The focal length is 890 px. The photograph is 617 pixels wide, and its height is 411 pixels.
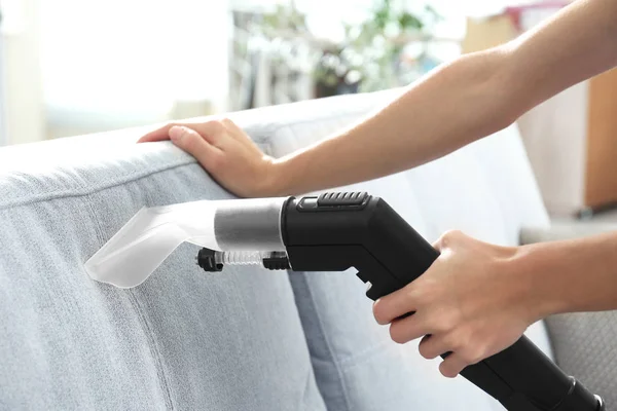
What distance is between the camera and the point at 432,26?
4461 mm

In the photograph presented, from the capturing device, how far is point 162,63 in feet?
17.3

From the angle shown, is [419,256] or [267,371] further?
[267,371]

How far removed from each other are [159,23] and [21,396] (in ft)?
15.8

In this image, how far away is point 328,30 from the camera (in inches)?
199

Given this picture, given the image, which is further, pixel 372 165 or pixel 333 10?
pixel 333 10

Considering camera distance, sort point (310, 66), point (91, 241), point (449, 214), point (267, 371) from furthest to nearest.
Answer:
point (310, 66)
point (449, 214)
point (267, 371)
point (91, 241)

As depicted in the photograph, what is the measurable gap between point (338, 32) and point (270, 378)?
4.25 m

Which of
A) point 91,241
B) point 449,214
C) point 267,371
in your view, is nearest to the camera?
point 91,241

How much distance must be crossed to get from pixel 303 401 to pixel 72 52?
4.48 metres

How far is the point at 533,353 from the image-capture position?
792 mm

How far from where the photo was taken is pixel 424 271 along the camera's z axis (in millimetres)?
744

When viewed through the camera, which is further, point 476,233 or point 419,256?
point 476,233

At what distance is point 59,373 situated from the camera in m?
0.63

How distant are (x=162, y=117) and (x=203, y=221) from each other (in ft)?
15.5

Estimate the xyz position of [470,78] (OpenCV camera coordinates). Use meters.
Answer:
(0.20, -0.16, 1.08)

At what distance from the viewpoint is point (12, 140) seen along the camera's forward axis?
15.4ft

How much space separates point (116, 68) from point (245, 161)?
441cm

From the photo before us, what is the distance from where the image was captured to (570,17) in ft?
3.36

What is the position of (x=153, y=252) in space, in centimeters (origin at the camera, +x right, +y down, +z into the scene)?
(-13, 4, 76)

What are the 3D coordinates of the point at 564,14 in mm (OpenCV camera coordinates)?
(297, -222, 1030)

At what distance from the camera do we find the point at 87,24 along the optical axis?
511 centimetres

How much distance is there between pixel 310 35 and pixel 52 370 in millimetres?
3995
